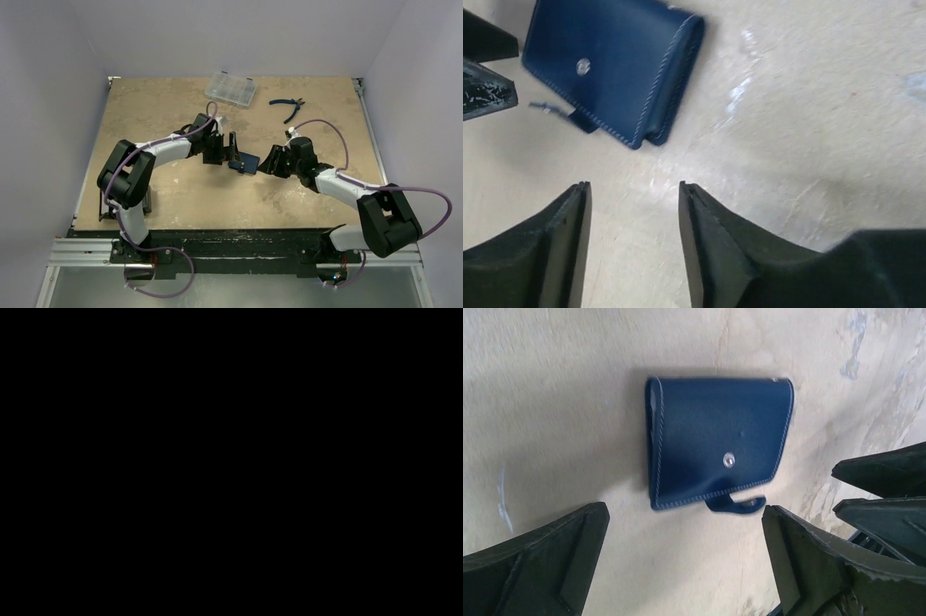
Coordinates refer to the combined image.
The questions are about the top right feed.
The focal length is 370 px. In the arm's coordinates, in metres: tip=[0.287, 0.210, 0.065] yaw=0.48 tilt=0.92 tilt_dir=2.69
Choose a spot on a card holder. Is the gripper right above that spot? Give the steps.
Card holder: at (611, 75)
Spot straight below the gripper: (700, 151)
Error right in the image ≈ -0.044 m
Error up in the image ≈ 0.039 m
Image right, in the arm's axes = (cos(yaw), sin(yaw)) = (cos(0.48), sin(0.48)) = (0.887, 0.462)
Image up, in the arm's axes = (-sin(yaw), cos(yaw)) = (-0.462, 0.887)
Move = error right · image right + error up · image up = -0.044 · (0.887, 0.462) + 0.039 · (-0.462, 0.887) = (-0.057, 0.014) m
Goal = tip + move = (0.287, 0.210) + (-0.057, 0.014) = (0.230, 0.224) m
Length of the move = √((-0.057)² + 0.014²) = 0.059 m
Lined up (within 0.02 m)? 0.059 ≥ 0.02, so no
